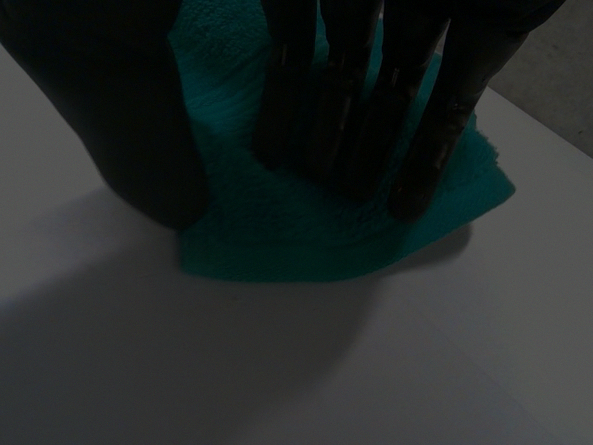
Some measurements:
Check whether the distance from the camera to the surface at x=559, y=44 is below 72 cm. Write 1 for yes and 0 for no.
1

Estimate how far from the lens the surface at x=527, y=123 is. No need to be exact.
The camera is separated from the surface at x=527, y=123 by 51 cm.

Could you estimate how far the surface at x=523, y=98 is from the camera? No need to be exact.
The depth of the surface at x=523, y=98 is 54 cm.

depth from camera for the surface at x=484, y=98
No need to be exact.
The depth of the surface at x=484, y=98 is 51 cm.

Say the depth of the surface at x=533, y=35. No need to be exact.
In this image, the depth of the surface at x=533, y=35 is roughly 51 cm.

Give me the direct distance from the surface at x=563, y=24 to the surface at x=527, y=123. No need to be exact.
Going straight from the surface at x=563, y=24 to the surface at x=527, y=123 covers 13 cm.

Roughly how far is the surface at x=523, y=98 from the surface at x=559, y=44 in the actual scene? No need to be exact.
A straight line from the surface at x=523, y=98 to the surface at x=559, y=44 would be 8 cm long.

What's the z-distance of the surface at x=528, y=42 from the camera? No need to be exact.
The camera sees the surface at x=528, y=42 at a depth of 51 cm.

